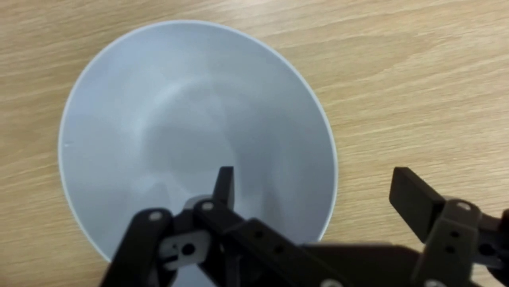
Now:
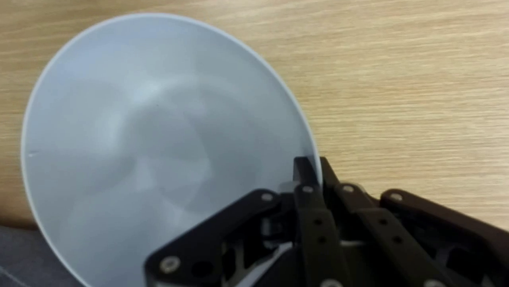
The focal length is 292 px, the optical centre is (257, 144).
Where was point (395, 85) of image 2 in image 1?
out of view
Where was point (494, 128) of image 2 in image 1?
out of view
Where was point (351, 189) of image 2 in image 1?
on the gripper
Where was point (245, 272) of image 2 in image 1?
on the gripper
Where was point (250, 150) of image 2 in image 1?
hidden
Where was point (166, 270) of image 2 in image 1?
on the gripper
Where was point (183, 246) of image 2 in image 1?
on the gripper
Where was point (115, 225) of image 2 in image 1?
out of view
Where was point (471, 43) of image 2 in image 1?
out of view
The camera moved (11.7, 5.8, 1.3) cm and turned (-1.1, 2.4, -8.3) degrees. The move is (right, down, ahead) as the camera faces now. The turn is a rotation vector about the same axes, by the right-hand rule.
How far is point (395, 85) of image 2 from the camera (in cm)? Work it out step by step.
Match in image 1: out of view, so can't triangulate
Depth by eye ≈ 19.8 cm
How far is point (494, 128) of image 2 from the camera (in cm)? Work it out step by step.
Match in image 1: out of view, so can't triangulate
Depth by eye ≈ 19.6 cm
